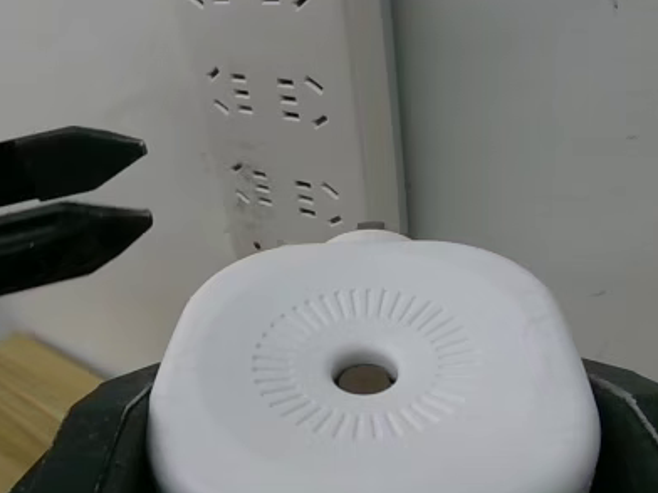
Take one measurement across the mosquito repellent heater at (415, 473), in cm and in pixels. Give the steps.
True span ≈ 4.9 cm
Edges: (153, 473), (593, 473)
Span in the image = 593 - 153 = 440 px
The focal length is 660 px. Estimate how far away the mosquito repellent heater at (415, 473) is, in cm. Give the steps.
Depth = focal length × true span / span in the image = 660 × 4.9 / 440 = 7.4 cm
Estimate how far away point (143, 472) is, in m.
0.078
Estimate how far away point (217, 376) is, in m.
0.083
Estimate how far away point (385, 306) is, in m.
0.094
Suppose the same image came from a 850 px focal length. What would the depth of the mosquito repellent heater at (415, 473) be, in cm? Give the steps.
Depth = focal length × true span / span in the image = 850 × 4.9 / 440 = 9.5 cm
